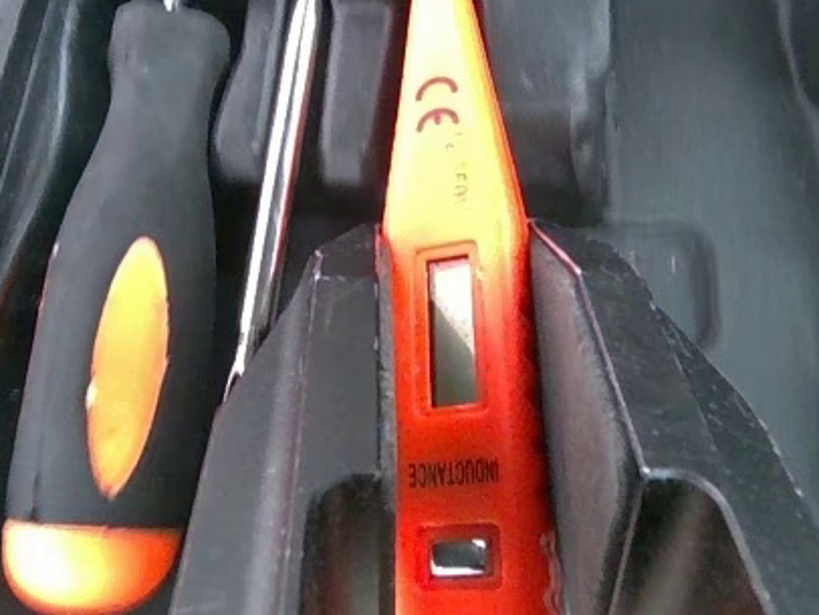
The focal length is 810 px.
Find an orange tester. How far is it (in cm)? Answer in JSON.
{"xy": [477, 565], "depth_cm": 8.1}
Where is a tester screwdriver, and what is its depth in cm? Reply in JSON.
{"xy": [118, 404], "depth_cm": 10.1}
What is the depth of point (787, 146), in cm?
12.0
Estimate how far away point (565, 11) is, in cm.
11.5
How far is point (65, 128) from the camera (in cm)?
12.0
